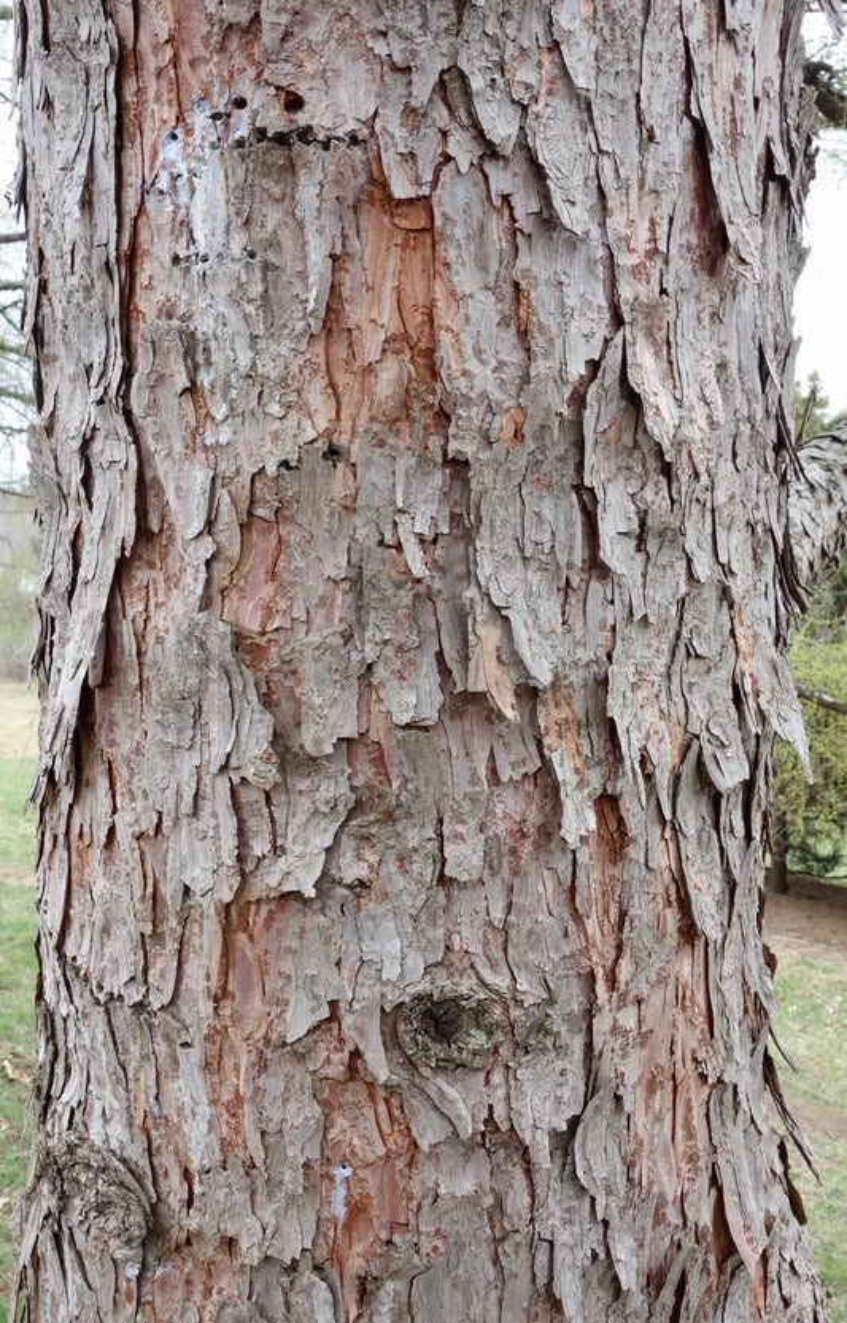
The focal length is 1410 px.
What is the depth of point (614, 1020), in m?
0.803
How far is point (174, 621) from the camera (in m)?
0.794
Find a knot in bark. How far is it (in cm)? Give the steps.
Location: (448, 1029)
Opposite edges: (396, 1028), (502, 1033)
Size in the image = √((502 - 396)² + (1033 - 1028)²) = 106 px
Actual size ≈ 6.0 cm
Depth = focal length × actual size / size in the image = 1410 × 6.0 / 106 = 79.8 cm
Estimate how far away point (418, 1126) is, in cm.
79.4
